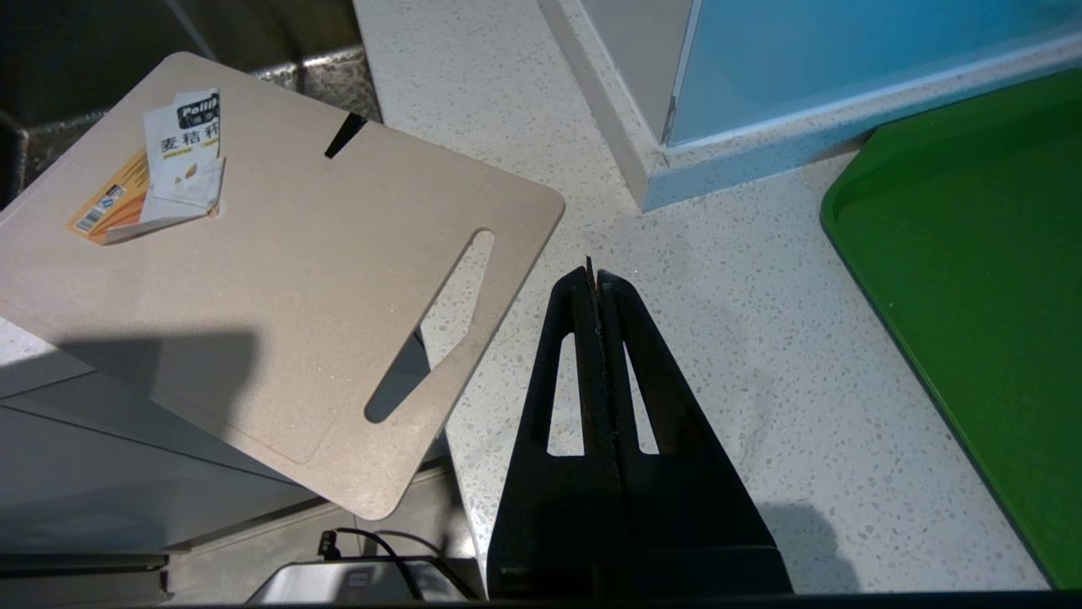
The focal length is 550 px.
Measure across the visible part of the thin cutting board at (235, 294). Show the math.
True span ≈ 24.9 cm
Endpoints: (171, 410), (340, 110)
Span in pixels = sqrt((340 - 171)^2 + (410 - 110)^2) = 344 px
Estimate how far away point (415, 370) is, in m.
0.338
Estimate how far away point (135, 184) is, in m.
0.405
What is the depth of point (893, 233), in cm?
36.7
